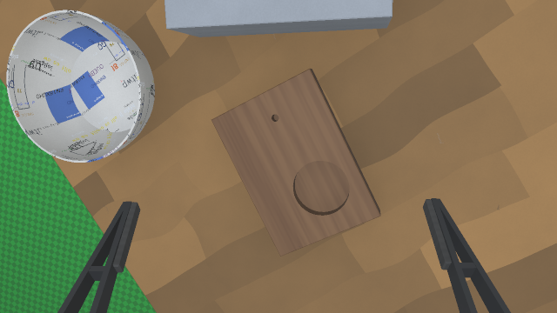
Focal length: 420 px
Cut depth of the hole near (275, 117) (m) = 0.007
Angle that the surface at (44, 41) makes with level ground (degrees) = 76
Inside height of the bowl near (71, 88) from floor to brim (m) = 0.040
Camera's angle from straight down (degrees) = 15
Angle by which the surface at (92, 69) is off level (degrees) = 0
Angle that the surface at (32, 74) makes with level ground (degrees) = 76
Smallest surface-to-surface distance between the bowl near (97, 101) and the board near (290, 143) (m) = 0.038
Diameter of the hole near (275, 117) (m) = 0.005
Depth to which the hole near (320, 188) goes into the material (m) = 0.007
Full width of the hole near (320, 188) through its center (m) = 0.036
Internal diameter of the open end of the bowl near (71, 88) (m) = 0.088
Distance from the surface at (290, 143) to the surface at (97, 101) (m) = 0.140
